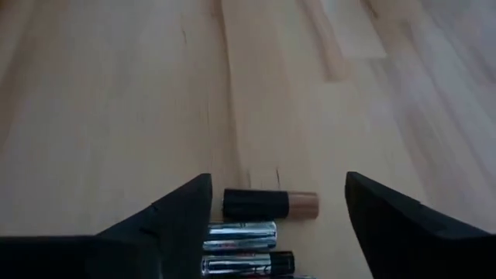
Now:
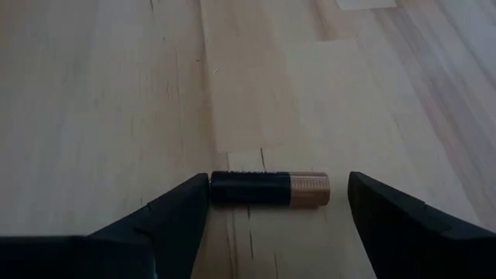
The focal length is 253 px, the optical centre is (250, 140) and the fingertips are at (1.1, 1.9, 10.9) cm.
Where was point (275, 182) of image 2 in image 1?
[276, 198]
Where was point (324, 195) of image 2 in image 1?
[315, 210]
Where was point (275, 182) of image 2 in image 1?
[276, 198]
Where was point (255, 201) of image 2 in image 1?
[259, 214]
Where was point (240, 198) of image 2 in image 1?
[247, 211]
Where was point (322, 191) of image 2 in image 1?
[313, 207]
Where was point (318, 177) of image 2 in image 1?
[311, 196]
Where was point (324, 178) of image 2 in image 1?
[315, 197]
